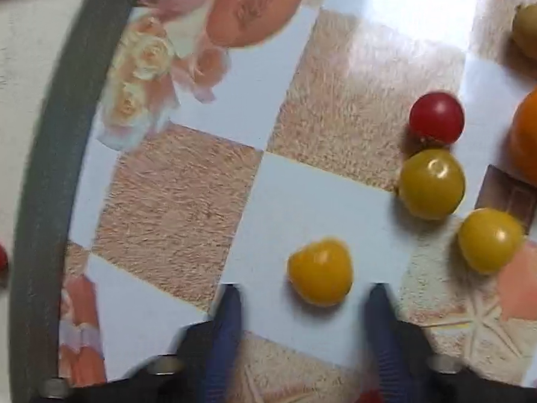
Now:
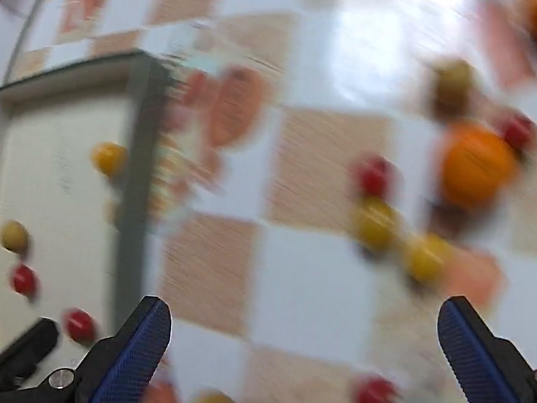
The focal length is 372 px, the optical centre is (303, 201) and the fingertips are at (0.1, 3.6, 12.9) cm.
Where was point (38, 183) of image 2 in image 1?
out of view
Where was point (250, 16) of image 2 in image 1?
out of view
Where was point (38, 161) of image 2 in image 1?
out of view
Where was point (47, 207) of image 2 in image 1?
out of view
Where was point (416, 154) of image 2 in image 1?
[483, 104]
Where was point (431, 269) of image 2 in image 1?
[494, 256]
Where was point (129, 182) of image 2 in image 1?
[68, 73]
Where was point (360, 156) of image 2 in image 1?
[413, 89]
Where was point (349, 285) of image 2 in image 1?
[373, 260]
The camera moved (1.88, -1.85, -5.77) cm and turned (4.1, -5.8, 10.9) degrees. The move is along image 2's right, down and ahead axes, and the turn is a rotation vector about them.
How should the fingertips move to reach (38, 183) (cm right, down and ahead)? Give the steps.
In image 1: out of view, so can't triangulate
Depth by eye ≈ 24.8 cm
Right of the camera ≈ -21.7 cm
Down from the camera ≈ -1.5 cm
Offset = (right, down, depth) - fingertips = (-21.7, -1.5, 24.8) - (0.1, 3.6, 12.9) = (-21.8, -5.1, 11.9) cm
Is that point where the fingertips would close? no
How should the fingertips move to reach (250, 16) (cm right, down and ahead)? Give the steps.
In image 1: out of view, so can't triangulate
Depth by eye ≈ 21.9 cm
Right of the camera ≈ -3.4 cm
Down from the camera ≈ -12.1 cm
Offset = (right, down, depth) - fingertips = (-3.4, -12.1, 21.9) - (0.1, 3.6, 12.9) = (-3.5, -15.7, 9.0) cm
Is that point where the fingertips would close? no
